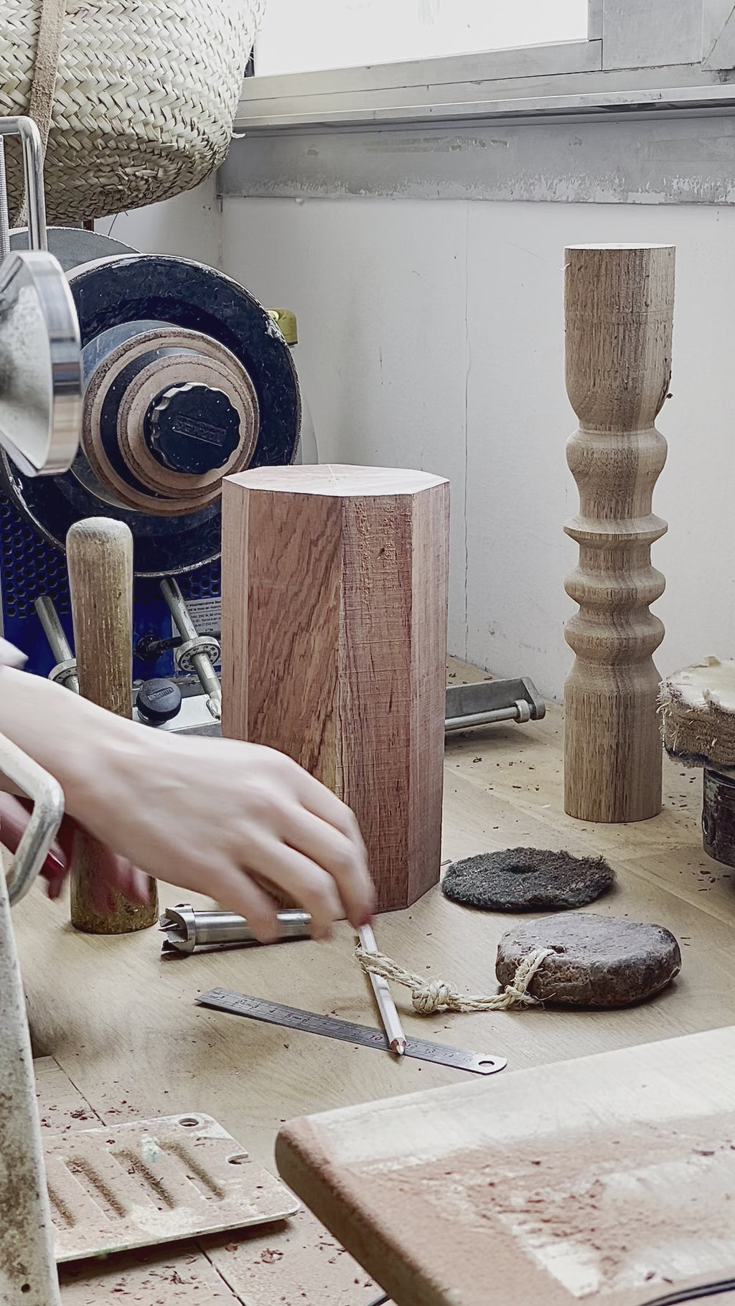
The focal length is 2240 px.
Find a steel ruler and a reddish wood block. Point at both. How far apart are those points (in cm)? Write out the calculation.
Steel ruler: pixel (346, 1030), depth ≈ 119.9 cm
Reddish wood block: pixel (344, 645), depth ≈ 131.2 cm
Gap across the image ≈ 20.7 cm
Depth gap = 131.2 - 119.9 = 11.3 cm
Distance = √(gap across the image² + depth gap²) = √(20.7² + 11.3²) = 23.6 cm
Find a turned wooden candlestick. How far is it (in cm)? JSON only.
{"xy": [615, 524], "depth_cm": 146.6}
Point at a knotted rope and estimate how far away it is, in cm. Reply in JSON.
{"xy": [449, 992], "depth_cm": 122.5}
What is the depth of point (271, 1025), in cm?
121.1
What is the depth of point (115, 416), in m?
1.517
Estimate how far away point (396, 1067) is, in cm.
116.2
